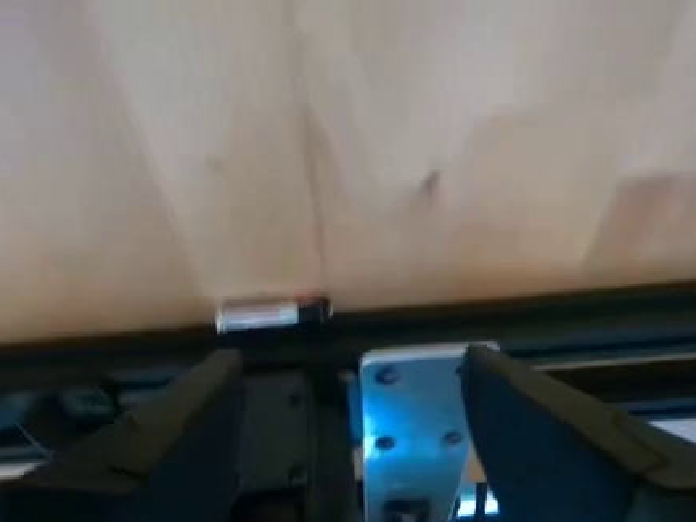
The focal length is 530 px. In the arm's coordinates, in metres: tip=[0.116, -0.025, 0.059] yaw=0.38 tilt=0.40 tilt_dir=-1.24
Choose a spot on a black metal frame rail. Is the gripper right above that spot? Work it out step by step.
Black metal frame rail: pixel (629, 314)
Spot straight below the gripper: (344, 187)
Offset right in the image ≈ 0.108 m
Offset up in the image ≈ -0.052 m
Image right, in the arm's axes = (cos(yaw), sin(yaw)) = (cos(0.38), sin(0.38)) = (0.929, 0.371)
Image up, in the arm's axes = (-sin(yaw), cos(yaw)) = (-0.371, 0.929)
Move = offset right × image right + offset up × image up = 0.108 × (0.929, 0.371) + (-0.052) × (-0.371, 0.929) = (0.120, -0.008) m
Goal = tip + move = (0.116, -0.025) + (0.120, -0.008) = (0.236, -0.033) m
Distance to move = √(0.120² + (-0.008)²) = 0.120 m
Lined up (within 0.02 m)? 0.120 ≥ 0.02, so no
